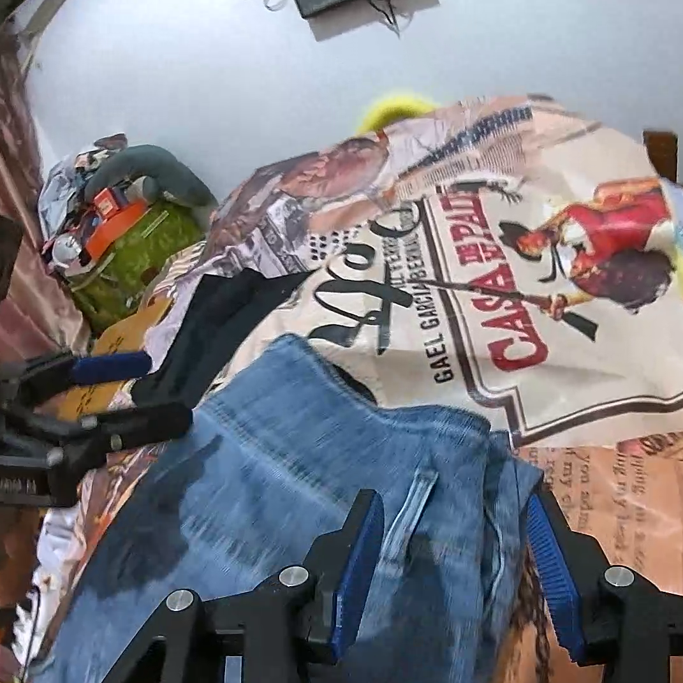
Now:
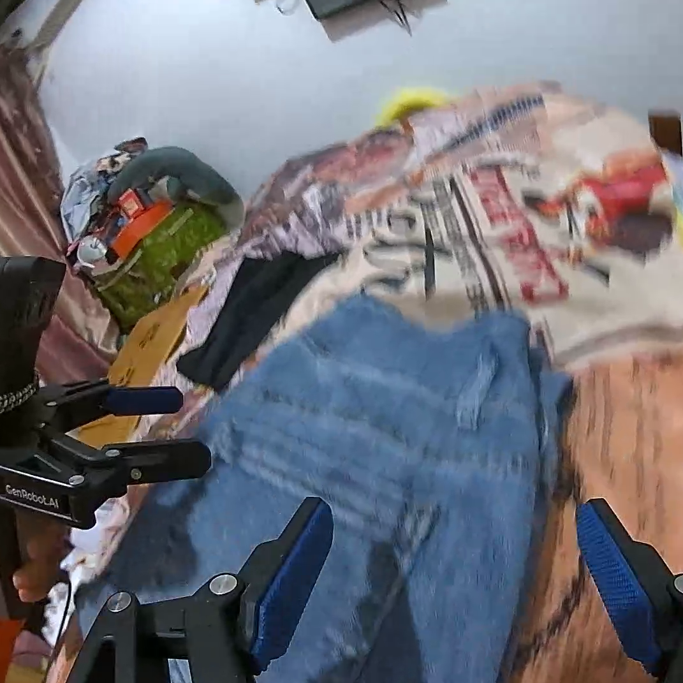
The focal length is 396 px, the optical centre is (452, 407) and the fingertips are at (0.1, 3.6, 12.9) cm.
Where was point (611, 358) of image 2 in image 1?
[593, 439]
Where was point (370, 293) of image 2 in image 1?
[314, 342]
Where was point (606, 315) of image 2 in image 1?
[589, 383]
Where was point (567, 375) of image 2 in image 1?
[539, 466]
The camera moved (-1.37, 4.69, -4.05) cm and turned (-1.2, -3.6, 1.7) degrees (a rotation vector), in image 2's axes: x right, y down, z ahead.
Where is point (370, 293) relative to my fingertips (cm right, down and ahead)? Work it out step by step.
Same point in image 1: (314, 342)
Lens distortion: too large to triangulate
Depth ~ 31.1 cm
Right of the camera ~ -6.7 cm
Down from the camera ~ -9.4 cm
Offset = (right, down, depth) - fingertips = (-6.7, -9.4, 31.1) - (0.1, 3.6, 12.9) = (-6.8, -13.0, 18.2) cm
Between the fingers? no
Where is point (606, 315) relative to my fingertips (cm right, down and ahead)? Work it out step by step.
Same point in image 1: (589, 383)
Lens distortion: too large to triangulate
Depth ~ 28.2 cm
Right of the camera ~ 11.8 cm
Down from the camera ~ -7.0 cm
Offset = (right, down, depth) - fingertips = (11.8, -7.0, 28.2) - (0.1, 3.6, 12.9) = (11.7, -10.6, 15.3) cm
Between the fingers? no
